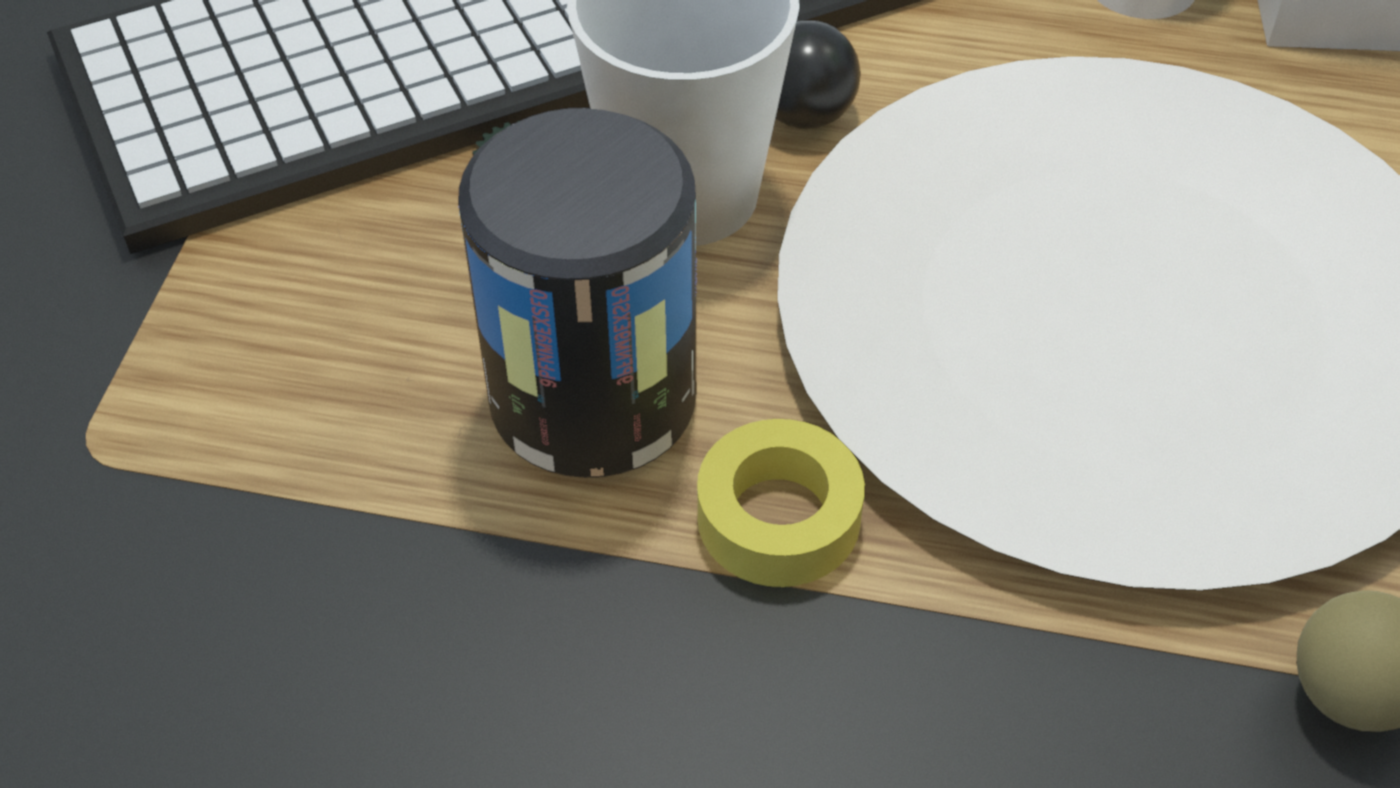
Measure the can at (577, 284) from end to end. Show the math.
Actual size ~ 12.5 cm
Edge pixels: (576, 108), (579, 476)
Size in the image = sqrt((579 - 576)**2 + (476 - 108)**2) = 368 px
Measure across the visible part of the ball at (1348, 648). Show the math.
Actual size ~ 4.0 cm
Edge pixels: (1348, 593), (1348, 727)
Size in the image = 727 - 593 = 134 px
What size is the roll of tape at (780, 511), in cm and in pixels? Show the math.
Actual size ~ 5.9 cm
Edge pixels: (780, 419), (780, 586)
Size in the image = 586 - 419 = 167 px
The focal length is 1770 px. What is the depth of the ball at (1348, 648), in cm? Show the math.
Distance from the camera = focal length * actual size / size in the image = 1770 * 4.0 / 134 = 52.8 cm
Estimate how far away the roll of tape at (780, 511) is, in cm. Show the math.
Distance from the camera = focal length * actual size / size in the image = 1770 * 5.9 / 167 = 62.5 cm
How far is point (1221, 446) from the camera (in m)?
0.618
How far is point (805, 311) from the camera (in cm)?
64.3
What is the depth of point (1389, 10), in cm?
73.5
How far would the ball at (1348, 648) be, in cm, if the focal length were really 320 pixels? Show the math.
Distance from the camera = focal length * actual size / size in the image = 320 * 4.0 / 134 = 9.6 cm
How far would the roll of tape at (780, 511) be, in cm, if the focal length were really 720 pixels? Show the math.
Distance from the camera = focal length * actual size / size in the image = 720 * 5.9 / 167 = 25.4 cm
